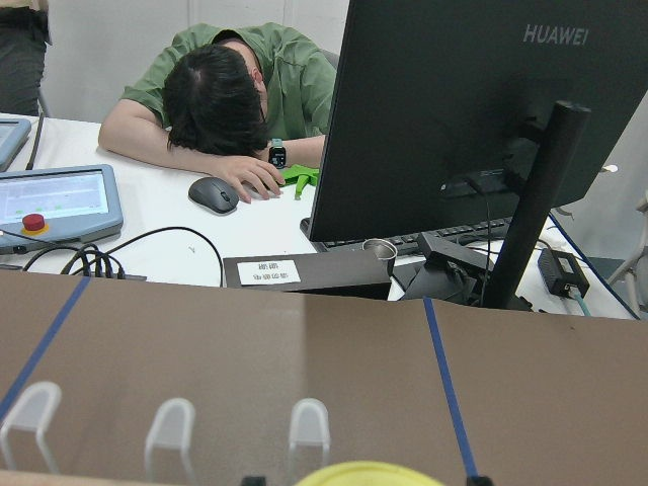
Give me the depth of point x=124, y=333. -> It's about 47.2cm away.
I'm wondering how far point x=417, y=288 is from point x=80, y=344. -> Best guess: 44.6cm.
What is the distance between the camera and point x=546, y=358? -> Depth: 51.8cm.
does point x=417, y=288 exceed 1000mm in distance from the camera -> nope
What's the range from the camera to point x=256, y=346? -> Roughly 48.0cm.
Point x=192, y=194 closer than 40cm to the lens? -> nope
